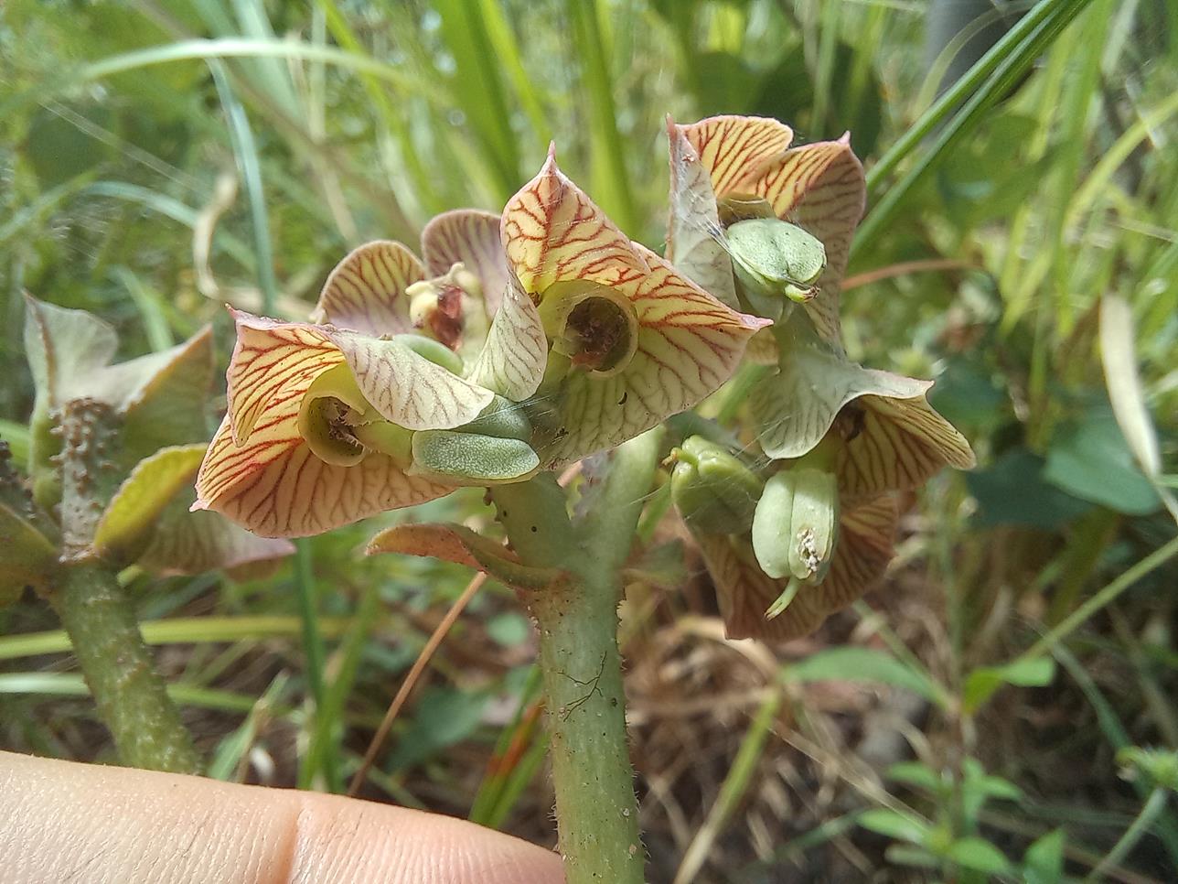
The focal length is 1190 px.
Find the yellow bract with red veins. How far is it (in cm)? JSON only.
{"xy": [598, 327], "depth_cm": 9.4}
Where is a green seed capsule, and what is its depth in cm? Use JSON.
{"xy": [471, 458], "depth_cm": 8.7}
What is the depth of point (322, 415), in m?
0.096
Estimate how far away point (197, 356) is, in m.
0.122
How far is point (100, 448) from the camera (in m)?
0.117
